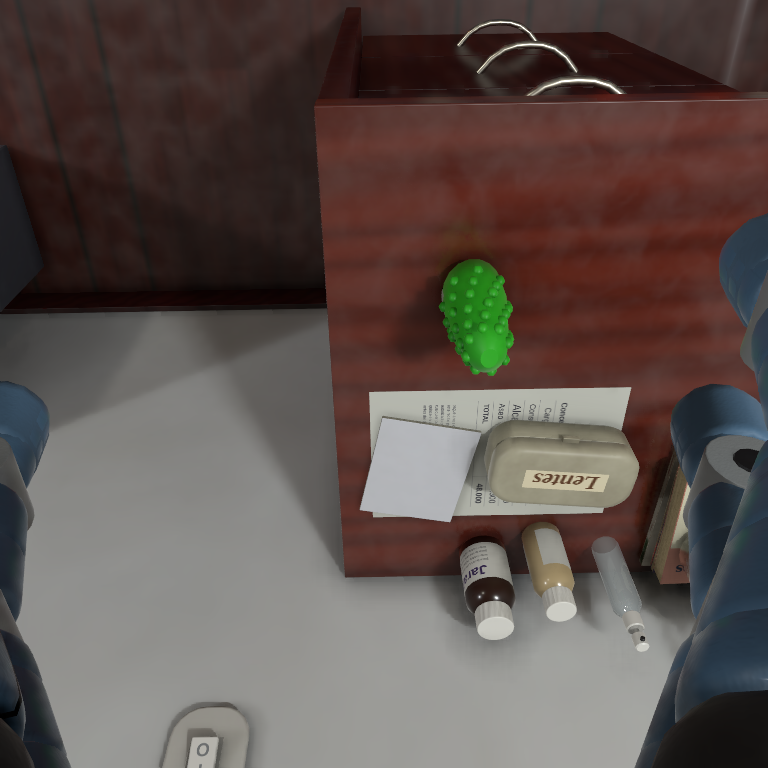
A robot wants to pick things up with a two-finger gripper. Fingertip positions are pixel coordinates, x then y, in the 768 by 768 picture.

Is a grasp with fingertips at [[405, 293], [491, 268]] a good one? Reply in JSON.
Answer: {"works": false, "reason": "misses"}

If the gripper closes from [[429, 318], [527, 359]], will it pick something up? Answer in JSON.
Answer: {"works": true}

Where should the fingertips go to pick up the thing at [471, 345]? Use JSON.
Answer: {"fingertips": [[439, 339], [523, 316]]}

